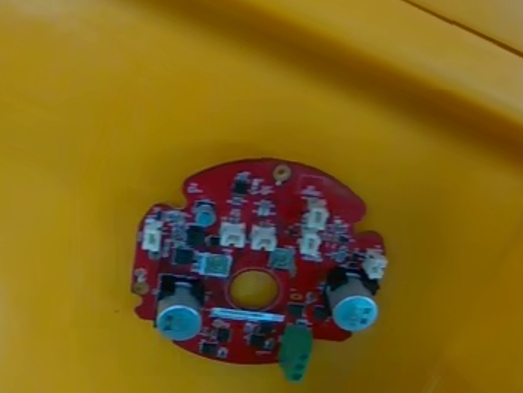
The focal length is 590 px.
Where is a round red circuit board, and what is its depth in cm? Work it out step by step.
Location: (259, 259)
Edge pixels: (137, 230), (377, 294)
Apparent span = √((377 − 137)² + (294 − 230)²) = 248 px
Physical span ≈ 8.9 cm
Depth = focal length × physical span ÷ apparent span = 590 × 8.9 ÷ 248 = 21.2 cm
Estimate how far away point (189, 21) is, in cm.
19.6
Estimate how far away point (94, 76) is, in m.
0.20
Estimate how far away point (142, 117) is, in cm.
20.5
